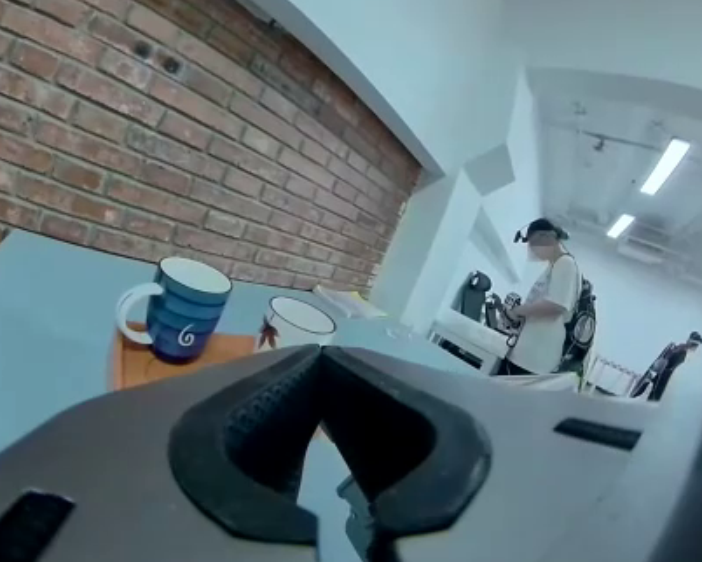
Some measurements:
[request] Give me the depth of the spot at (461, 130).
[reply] 102.9 cm.
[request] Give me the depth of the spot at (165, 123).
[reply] 39.8 cm.
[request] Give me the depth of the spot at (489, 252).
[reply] 274.5 cm.
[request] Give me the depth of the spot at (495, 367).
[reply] 128.4 cm.
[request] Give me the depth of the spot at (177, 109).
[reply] 40.0 cm.
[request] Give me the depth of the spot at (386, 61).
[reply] 58.0 cm.
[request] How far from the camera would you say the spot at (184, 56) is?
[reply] 35.1 cm.
